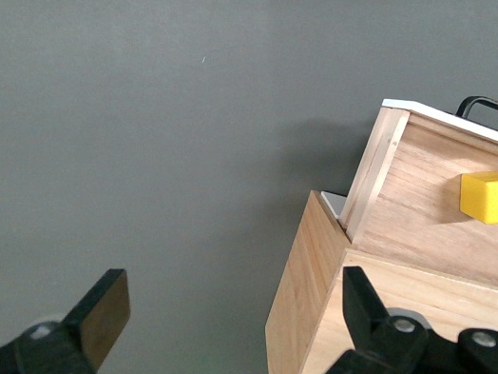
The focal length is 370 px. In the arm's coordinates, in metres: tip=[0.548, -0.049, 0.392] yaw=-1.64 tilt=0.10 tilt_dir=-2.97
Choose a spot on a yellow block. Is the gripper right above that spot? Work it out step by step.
Yellow block: pixel (492, 196)
Spot straight below the gripper: (247, 144)
Error right in the picture ≈ 0.272 m
Error up in the picture ≈ -0.035 m
Picture right, in the arm's axes = (cos(yaw), sin(yaw)) = (cos(-1.64), sin(-1.64)) = (-0.069, -0.998)
Picture up, in the arm's axes = (-sin(yaw), cos(yaw)) = (0.998, -0.069)
Move = error right × picture right + error up × picture up = 0.272 × (-0.069, -0.998) + (-0.035) × (0.998, -0.069) = (-0.054, -0.269) m
New position = tip + move = (0.548, -0.049) + (-0.054, -0.269) = (0.494, -0.318) m
Distance to move = √((-0.054)² + (-0.269)²) = 0.274 m
Lined up (within 0.02 m)? 0.274 ≥ 0.02, so no
